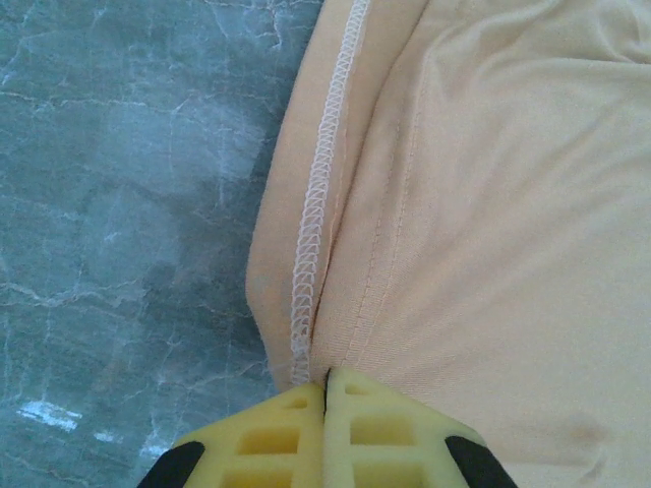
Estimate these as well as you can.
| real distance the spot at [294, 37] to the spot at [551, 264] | 16.7cm |
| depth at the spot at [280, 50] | 15.7cm |
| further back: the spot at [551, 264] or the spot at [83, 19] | the spot at [551, 264] |
